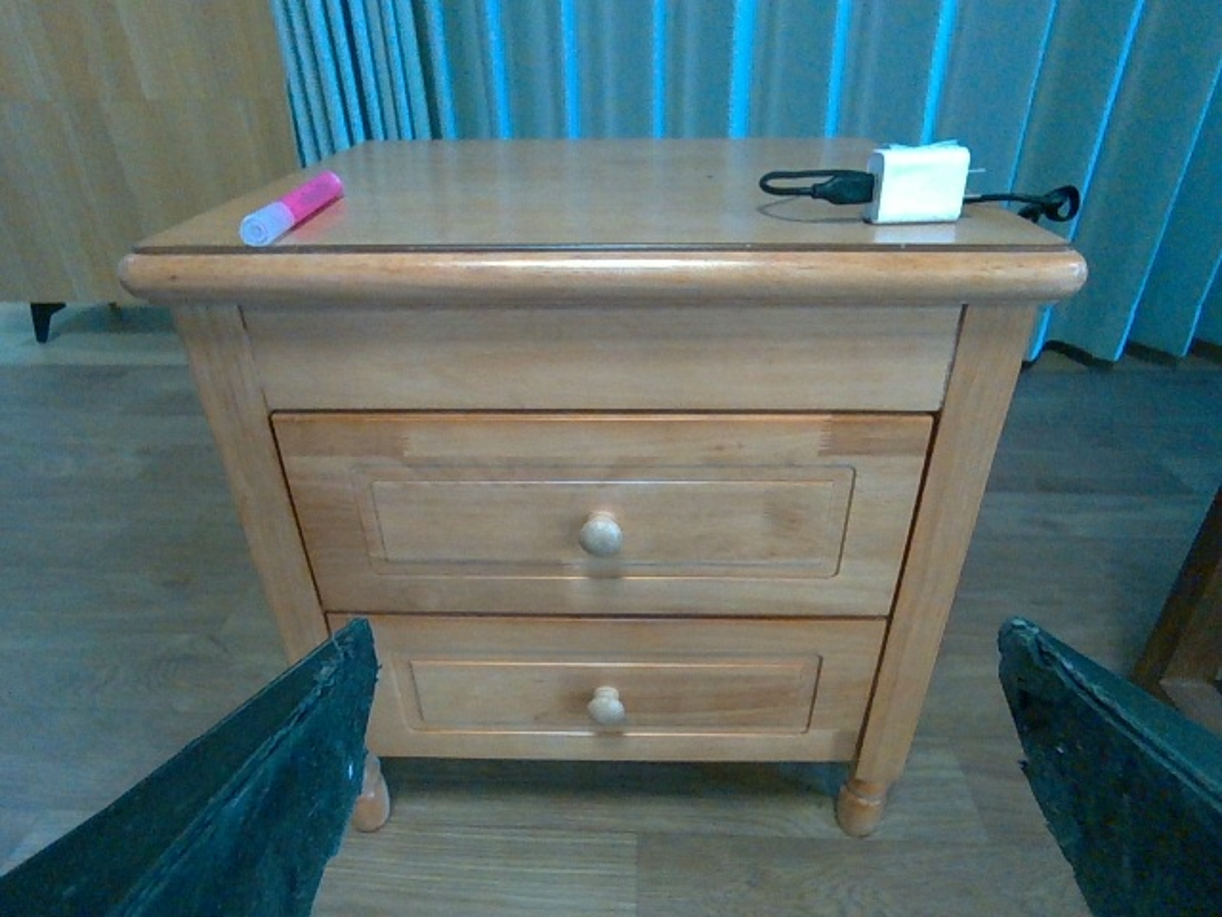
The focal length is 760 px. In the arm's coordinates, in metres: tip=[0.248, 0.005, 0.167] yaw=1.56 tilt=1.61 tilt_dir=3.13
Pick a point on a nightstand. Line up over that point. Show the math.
Nightstand: at (571, 356)
Spot straight below the gripper: below the picture
Error right in the picture ≈ -0.033 m
Error up in the picture ≈ 0.308 m
Picture right, in the arm's axes = (cos(yaw), sin(yaw)) = (cos(1.56), sin(1.56)) = (0.011, 1.000)
Picture up, in the arm's axes = (-sin(yaw), cos(yaw)) = (-1.000, 0.011)
Move = error right × picture right + error up × picture up = -0.033 × (0.011, 1.000) + 0.308 × (-1.000, 0.011) = (-0.308, -0.030) m
Target = tip + move = (0.248, 0.005) + (-0.308, -0.030) = (-0.060, -0.025) m
Length of the move = √((-0.308)² + (-0.030)²) = 0.309 m
Lined up before moving (within 0.02 m)? 0.309 ≥ 0.02, so no
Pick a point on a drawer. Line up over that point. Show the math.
Drawer: at (476, 518)
Spot straight below the gripper: below the picture
Error right in the picture ≈ -0.097 m
Error up in the picture ≈ 0.315 m
Picture right, in the arm's axes = (cos(yaw), sin(yaw)) = (cos(1.56), sin(1.56)) = (0.011, 1.000)
Picture up, in the arm's axes = (-sin(yaw), cos(yaw)) = (-1.000, 0.011)
Move = error right × picture right + error up × picture up = -0.097 × (0.011, 1.000) + 0.315 × (-1.000, 0.011) = (-0.316, -0.094) m
Target = tip + move = (0.248, 0.005) + (-0.316, -0.094) = (-0.068, -0.089) m
Length of the move = √((-0.316)² + (-0.094)²) = 0.330 m
Lined up before moving (within 0.02 m)? 0.330 ≥ 0.02, so no
